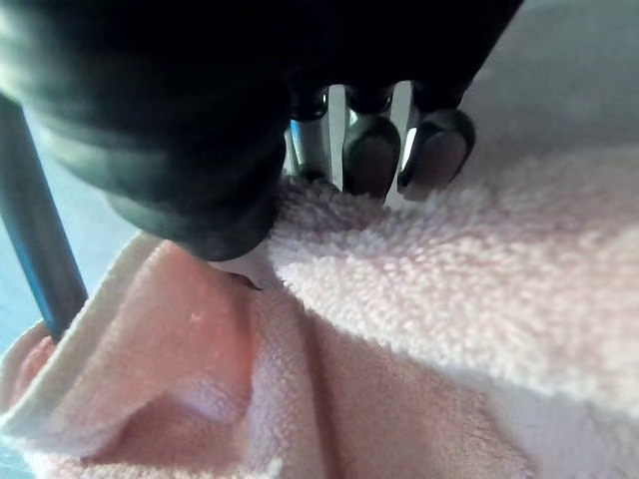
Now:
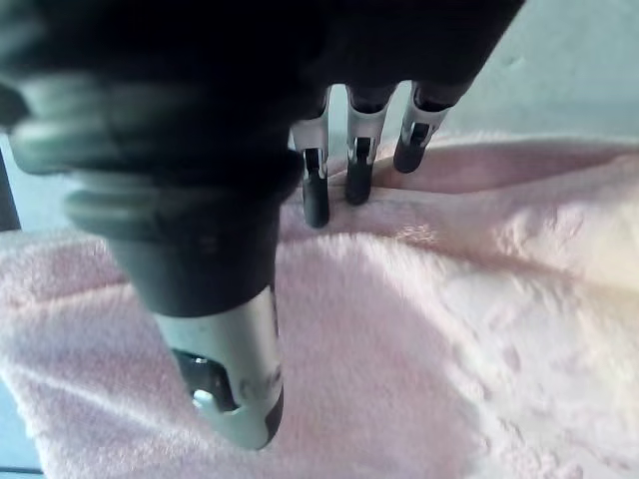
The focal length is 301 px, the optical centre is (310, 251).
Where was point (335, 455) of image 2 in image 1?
out of view
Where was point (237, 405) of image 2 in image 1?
moved
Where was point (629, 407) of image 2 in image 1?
out of view
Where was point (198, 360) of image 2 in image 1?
on the gripper
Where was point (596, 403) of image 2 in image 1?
out of view
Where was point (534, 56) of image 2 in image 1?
out of view
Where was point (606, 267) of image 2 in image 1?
out of view
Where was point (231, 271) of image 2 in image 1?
on the gripper
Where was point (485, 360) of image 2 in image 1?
out of view
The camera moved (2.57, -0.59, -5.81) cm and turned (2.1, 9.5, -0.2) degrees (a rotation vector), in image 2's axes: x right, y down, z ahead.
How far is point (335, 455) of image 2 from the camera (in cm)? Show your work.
Same point in image 1: out of view, so can't triangulate
Estimated depth ≈ 20.4 cm
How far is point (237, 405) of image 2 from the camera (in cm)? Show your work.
Same point in image 1: it moved, so can't triangulate
Estimated depth ≈ 8.2 cm
